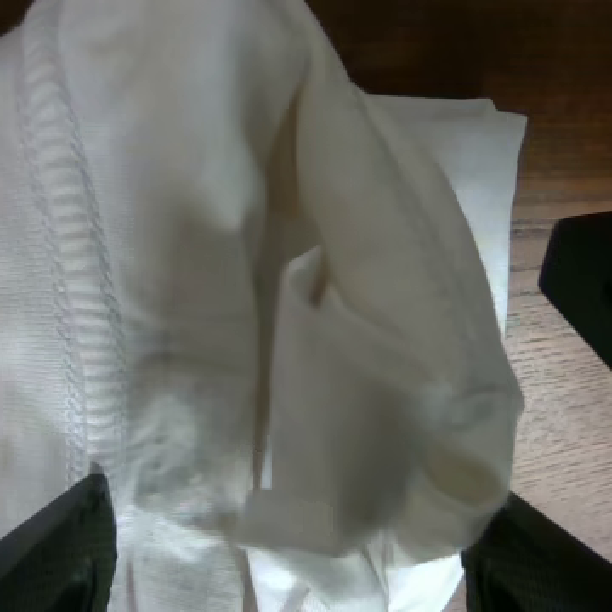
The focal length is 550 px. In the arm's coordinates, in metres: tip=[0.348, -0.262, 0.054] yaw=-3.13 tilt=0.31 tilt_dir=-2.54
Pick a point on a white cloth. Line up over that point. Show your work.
White cloth: at (177, 152)
Where the gripper would land: (235, 379)
Gap right in the image ≈ -0.014 m
Gap up in the image ≈ 0.058 m
Image right, in the arm's axes = (cos(yaw), sin(yaw)) = (cos(-3.13), sin(-3.13)) = (-1.000, -0.012)
Image up, in the arm's axes = (-sin(yaw), cos(yaw)) = (0.012, -1.000)
Move = gap right × image right + gap up × image up = -0.014 × (-1.000, -0.012) + 0.058 × (0.012, -1.000) = (0.015, -0.058) m
Goal = tip + move = (0.348, -0.262) + (0.015, -0.058) = (0.363, -0.320) m
Distance to move = √(0.015² + (-0.058)²) = 0.060 m
Lined up to begin with (within 0.02 m)? 0.060 ≥ 0.02, so no
